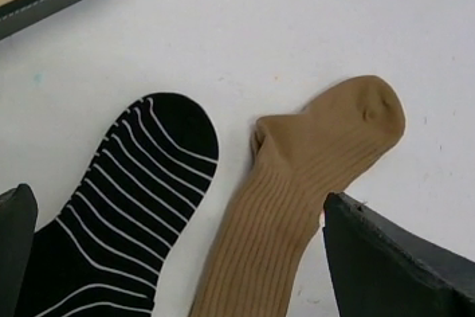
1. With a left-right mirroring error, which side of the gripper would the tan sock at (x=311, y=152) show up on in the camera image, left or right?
left
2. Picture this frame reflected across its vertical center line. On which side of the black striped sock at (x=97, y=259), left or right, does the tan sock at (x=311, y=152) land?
left
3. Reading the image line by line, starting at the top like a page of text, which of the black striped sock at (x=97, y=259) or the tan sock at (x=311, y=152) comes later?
the black striped sock
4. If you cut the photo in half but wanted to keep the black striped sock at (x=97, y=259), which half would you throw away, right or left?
right
